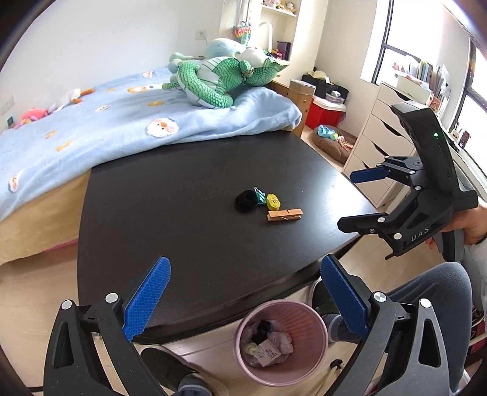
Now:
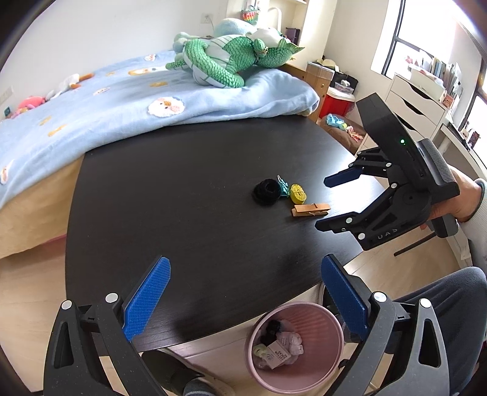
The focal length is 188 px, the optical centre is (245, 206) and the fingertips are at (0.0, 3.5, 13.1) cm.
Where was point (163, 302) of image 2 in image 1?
[162, 301]
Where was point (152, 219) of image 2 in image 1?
[151, 225]
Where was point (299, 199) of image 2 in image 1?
[273, 207]
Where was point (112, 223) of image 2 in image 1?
[118, 229]
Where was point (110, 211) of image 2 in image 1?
[116, 219]
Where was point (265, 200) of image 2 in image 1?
[244, 208]
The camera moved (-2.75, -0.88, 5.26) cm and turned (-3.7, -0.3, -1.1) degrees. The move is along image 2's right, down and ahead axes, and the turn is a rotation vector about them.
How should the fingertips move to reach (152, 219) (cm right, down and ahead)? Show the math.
In image 1: (151, 225)
Lens distortion: small
With the camera's turn undone = (151, 225) rotated by (3.7, 0.3, 1.1) degrees = (152, 211)
Shift in y = 211 − 219 = -8 px, too small to triangulate
Depth ≈ 22.1 cm
Right of the camera ≈ -12.0 cm
Down from the camera ≈ 1.6 cm
Offset = (right, down, depth) − fingertips = (-12.0, 1.6, 22.1) − (0.0, 3.5, 13.1) = (-12.0, -1.9, 9.0) cm
Would closing now pinch that exact spot? no
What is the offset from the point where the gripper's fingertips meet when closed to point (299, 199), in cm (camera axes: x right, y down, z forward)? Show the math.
In image 1: (273, 207)
Lens distortion: small
With the camera's turn undone = (273, 207) rotated by (3.7, 0.3, 1.1) degrees = (274, 195)
Shift in x = 274 − 299 = -25 px
Pixels from centre = 274 − 245 = 29 px
Depth = (focal length × move right − pixels from centre × move ahead) / shift = (188 × (-2.75) − 29 × 5.26) / (-25) = (-517 − 152.54) / (-25) = -669.54 / (-25) = 26.8 cm
Right of the camera ≈ 7.9 cm
Down from the camera ≈ -1.0 cm
Offset = (right, down, depth) − fingertips = (7.9, -1.0, 26.8) − (0.0, 3.5, 13.1) = (7.9, -4.5, 13.7) cm
Would closing now pinch that exact spot? no
